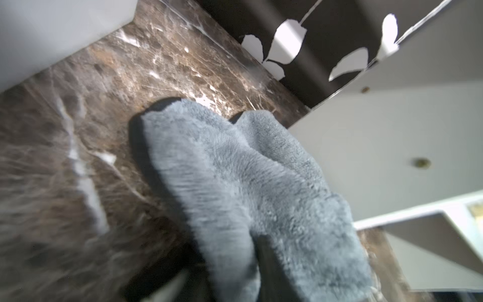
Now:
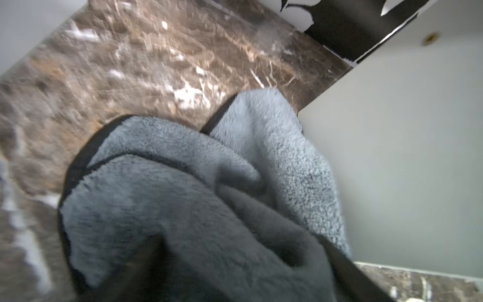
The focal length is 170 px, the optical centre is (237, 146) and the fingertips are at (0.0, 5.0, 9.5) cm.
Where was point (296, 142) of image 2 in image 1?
[294, 142]
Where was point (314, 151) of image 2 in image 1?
[304, 150]
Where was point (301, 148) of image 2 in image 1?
[298, 146]
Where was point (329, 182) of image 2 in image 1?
[317, 167]
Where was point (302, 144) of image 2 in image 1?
[298, 143]
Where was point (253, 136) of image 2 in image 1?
[257, 142]
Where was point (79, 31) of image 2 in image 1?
[126, 39]
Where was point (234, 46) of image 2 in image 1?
[234, 78]
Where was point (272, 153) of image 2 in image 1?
[277, 150]
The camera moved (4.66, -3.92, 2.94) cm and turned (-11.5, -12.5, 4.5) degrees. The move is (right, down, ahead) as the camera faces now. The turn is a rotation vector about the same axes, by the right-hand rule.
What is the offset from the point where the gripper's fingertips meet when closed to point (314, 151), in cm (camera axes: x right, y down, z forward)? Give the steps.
Match in image 1: (304, 150)
Lens distortion: small
Corrected for the turn = (304, 150) rotated by (11.5, 12.5, -4.5) degrees = (352, 106)
Parallax in y = 106 − 151 = -45 px
Pixels from centre = 106 − 146 = -40 px
Depth = (focal length × move down − pixels from centre × move ahead) / parallax = (170 × (-3.92) − (-40) × 2.94) / (-45) = (-666.4 − (-117.6)) / (-45) = -548.8 / (-45) = 12.2 cm
Right of the camera = (x − centre x) × depth / focal length = (314 − 237) × 12.2 / 170 = 5.5 cm
Down from the camera = (y − centre y) × depth / focal length = (151 − 146) × 12.2 / 170 = 0.4 cm
From the fingertips = (right, down, depth) − fingertips = (5.5, 0.4, 12.2) − (0.0, 5.0, 9.5) = (5.5, -4.6, 2.7) cm
Between the fingers? no
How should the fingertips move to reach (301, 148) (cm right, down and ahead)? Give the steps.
Match in image 1: (298, 146)
Lens distortion: small
Corrected for the turn = (298, 146) rotated by (11.5, 12.5, -4.5) degrees = (345, 102)
Parallax in y = 102 − 148 = -46 px
Pixels from centre = 102 − 146 = -44 px
Depth = (focal length × move down − pixels from centre × move ahead) / parallax = (170 × (-3.92) − (-44) × 2.94) / (-46) = (-666.4 − (-129.36)) / (-46) = -537.04 / (-46) = 11.7 cm
Right of the camera = (x − centre x) × depth / focal length = (301 − 237) × 11.7 / 170 = 4.4 cm
Down from the camera = (y − centre y) × depth / focal length = (148 − 146) × 11.7 / 170 = 0.1 cm
From the fingertips = (right, down, depth) − fingertips = (4.4, 0.1, 11.7) − (0.0, 5.0, 9.5) = (4.4, -4.9, 2.2) cm
Between the fingers? no
